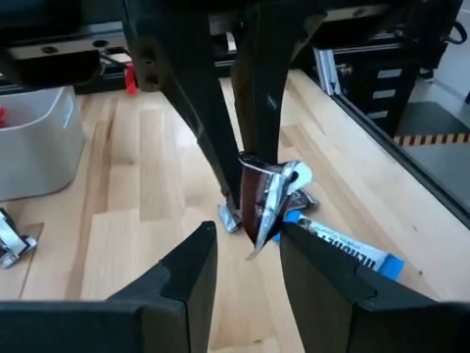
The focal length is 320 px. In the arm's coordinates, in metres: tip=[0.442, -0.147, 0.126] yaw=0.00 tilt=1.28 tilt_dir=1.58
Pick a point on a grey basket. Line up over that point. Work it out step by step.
Grey basket: pixel (14, 162)
Going straight down, the gripper lands at: (249, 234)
Offset right in the picture ≈ -0.199 m
Offset up in the picture ≈ 0.160 m
Picture right, in the arm's axes = (cos(yaw), sin(yaw)) = (cos(0.00), sin(0.00)) = (1.000, 0.000)
Picture up, in the arm's axes = (-sin(yaw), cos(yaw)) = (0.000, 1.000)
Move = offset right × picture right + offset up × picture up = -0.199 × (1.000, 0.000) + 0.160 × (0.000, 1.000) = (-0.199, 0.160) m
Target = tip + move = (0.442, -0.147) + (-0.199, 0.160) = (0.243, 0.013) m
Distance to move = √((-0.199)² + 0.160²) = 0.255 m
Lined up already (within 0.02 m)? 0.255 ≥ 0.02, so no
